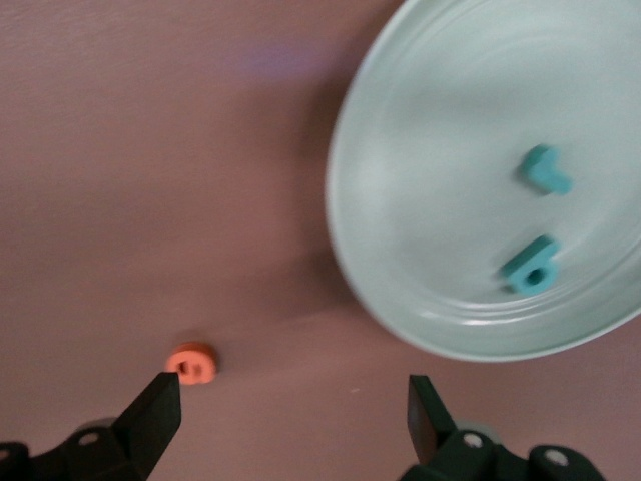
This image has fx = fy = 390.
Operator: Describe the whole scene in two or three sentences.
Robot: A pale, greenish-white plate sits on a pinkish-brown surface with small teal pieces lying in it. A small orange piece rests on the surface outside the plate. The black fingers of a gripper reach in from the bottom edge of the photo.
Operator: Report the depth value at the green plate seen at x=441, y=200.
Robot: 193 mm.
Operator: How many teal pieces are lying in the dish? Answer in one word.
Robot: Two
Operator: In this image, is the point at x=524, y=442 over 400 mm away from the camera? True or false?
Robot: False.
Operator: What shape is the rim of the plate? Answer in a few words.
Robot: Round, with a curved edge
